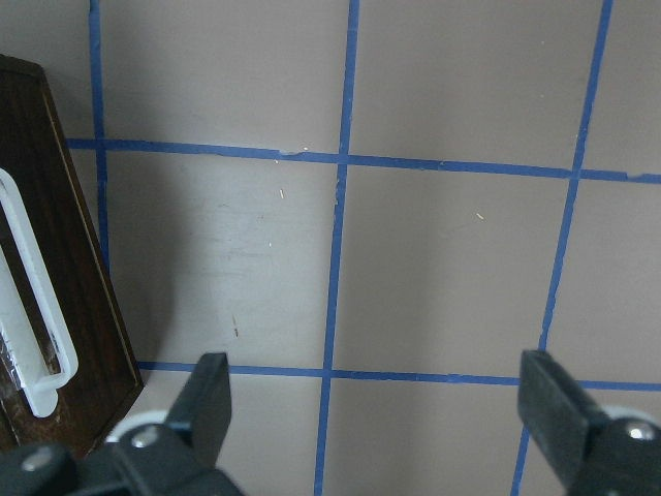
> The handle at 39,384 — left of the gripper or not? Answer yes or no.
Yes
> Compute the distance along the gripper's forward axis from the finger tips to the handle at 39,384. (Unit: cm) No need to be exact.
17 cm
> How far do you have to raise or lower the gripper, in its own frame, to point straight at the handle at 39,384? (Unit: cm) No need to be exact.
10 cm down
